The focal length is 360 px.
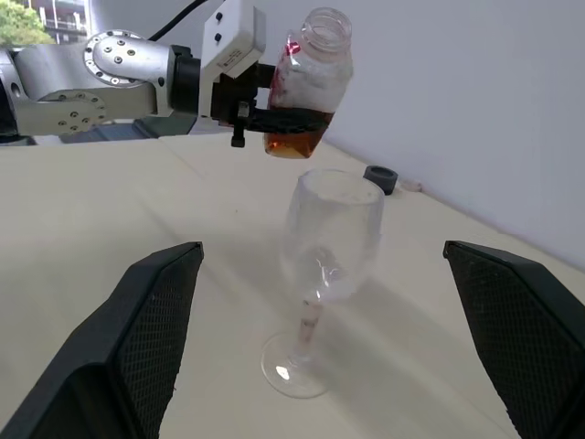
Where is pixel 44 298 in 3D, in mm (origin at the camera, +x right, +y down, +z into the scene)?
(-223, 70, 327)

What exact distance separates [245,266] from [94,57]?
9.80 inches

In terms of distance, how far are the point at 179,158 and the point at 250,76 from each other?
40.2cm

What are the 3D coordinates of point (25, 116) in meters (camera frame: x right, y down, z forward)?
(-0.193, -0.078, 0.261)

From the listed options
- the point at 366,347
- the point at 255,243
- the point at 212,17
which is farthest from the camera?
the point at 255,243

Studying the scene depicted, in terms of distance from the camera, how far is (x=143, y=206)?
0.486 m

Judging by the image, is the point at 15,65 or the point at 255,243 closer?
the point at 15,65

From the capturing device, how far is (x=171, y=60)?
0.278 meters

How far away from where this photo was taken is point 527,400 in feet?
0.229

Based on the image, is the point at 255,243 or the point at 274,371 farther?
the point at 255,243

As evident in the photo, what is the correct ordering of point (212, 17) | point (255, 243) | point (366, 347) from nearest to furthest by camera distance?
point (212, 17)
point (366, 347)
point (255, 243)

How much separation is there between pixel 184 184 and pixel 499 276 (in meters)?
0.533

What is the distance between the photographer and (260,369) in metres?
0.302

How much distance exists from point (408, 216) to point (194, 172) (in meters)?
0.371

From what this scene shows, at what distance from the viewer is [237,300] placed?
367mm

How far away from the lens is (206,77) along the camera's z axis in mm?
261

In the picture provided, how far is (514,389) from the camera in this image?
0.242 ft

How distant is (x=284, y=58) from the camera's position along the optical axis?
0.277 m

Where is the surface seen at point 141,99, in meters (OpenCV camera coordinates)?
(-0.117, -0.098, 0.284)

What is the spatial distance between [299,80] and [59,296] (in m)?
0.289

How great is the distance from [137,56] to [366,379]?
0.323 metres

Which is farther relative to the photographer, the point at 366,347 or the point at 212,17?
the point at 366,347

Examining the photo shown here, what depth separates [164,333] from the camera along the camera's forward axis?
0.074 meters
